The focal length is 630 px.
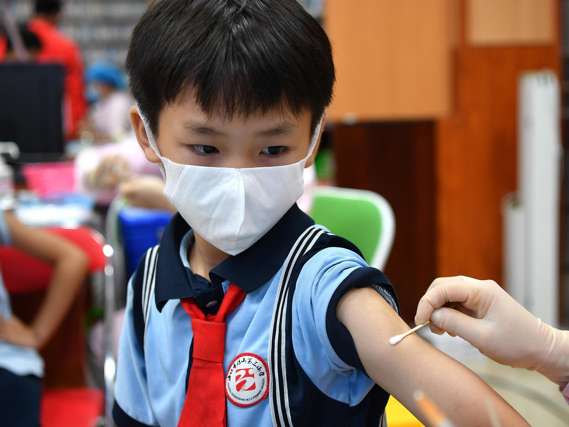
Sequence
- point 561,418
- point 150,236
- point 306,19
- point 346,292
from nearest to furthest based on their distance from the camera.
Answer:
point 346,292 < point 306,19 < point 150,236 < point 561,418

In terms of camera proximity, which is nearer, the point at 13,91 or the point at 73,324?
the point at 73,324

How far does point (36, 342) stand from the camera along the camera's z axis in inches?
59.3

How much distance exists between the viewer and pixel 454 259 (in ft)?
10.2

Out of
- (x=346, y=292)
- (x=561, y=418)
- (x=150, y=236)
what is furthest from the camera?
(x=561, y=418)

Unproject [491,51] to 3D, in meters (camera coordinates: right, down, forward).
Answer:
(0.97, -0.76, 3.03)

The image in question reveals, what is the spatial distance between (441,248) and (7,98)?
6.85ft

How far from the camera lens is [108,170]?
61.3 inches

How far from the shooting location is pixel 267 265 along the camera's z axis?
713 mm

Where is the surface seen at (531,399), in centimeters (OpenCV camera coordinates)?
(88, 66, 227)

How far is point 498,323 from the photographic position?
0.64 m

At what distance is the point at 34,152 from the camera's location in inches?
105

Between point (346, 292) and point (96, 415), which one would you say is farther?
point (96, 415)

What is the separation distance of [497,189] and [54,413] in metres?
2.36

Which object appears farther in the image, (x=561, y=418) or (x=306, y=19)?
(x=561, y=418)

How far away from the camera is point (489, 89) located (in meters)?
3.06

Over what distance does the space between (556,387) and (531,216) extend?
79cm

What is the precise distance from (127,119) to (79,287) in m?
3.31

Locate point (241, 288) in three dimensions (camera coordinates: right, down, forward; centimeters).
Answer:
(-5, 8, 70)

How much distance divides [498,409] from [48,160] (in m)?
2.45

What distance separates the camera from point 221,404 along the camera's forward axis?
68cm

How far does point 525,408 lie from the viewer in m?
1.96

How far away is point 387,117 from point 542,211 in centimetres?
82
